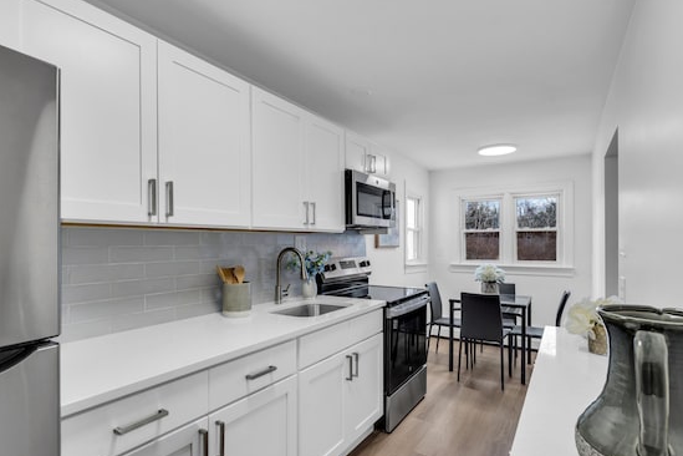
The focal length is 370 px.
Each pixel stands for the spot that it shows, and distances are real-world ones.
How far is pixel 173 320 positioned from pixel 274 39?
5.19 feet

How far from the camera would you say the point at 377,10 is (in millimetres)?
1769

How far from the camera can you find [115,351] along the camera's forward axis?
144 centimetres

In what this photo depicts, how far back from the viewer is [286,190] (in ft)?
7.57

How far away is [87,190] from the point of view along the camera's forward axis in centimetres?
137

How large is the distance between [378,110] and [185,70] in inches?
67.4

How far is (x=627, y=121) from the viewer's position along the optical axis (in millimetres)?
1815

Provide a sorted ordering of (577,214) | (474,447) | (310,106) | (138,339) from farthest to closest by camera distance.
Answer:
(577,214)
(310,106)
(474,447)
(138,339)

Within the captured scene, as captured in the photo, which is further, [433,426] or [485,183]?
[485,183]

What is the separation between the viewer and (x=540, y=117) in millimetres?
3252

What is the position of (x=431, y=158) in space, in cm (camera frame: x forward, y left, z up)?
(486, -116, 89)

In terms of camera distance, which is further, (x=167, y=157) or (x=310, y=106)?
(x=310, y=106)

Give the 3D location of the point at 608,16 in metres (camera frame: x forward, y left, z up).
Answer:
(1.81, -1.28, 1.01)

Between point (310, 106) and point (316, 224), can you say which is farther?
point (310, 106)

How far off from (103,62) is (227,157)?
2.08ft

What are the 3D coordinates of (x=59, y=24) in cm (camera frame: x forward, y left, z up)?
(131, 96, 69)

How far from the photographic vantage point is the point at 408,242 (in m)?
5.11

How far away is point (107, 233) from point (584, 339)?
2.32m

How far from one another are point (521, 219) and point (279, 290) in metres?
3.83

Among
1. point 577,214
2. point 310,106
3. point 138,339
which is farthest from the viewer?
point 577,214

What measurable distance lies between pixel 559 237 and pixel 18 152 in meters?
5.28

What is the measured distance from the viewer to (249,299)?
83.2 inches

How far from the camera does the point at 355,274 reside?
3.41m
